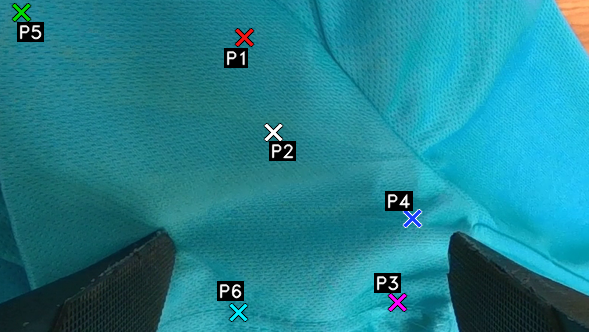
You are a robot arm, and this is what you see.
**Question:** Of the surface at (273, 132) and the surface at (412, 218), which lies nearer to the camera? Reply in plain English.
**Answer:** Of the surface at (273, 132) and the surface at (412, 218), the camera is closer to the surface at (273, 132).

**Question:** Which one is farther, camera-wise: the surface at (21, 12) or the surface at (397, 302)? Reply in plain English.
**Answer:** As for the surface at (21, 12) and the surface at (397, 302), the farther away is the surface at (397, 302).

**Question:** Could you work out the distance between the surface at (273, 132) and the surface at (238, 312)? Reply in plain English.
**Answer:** The distance from the surface at (273, 132) to the surface at (238, 312) is 6.4 centimeters.

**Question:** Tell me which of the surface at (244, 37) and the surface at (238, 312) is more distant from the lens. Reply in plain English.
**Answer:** In this photo, of the surface at (244, 37) and the surface at (238, 312), the more distant one is the surface at (238, 312).

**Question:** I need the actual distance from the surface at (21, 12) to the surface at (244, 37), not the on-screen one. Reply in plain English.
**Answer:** The real-world distance between the surface at (21, 12) and the surface at (244, 37) is approximately 5.2 centimeters.

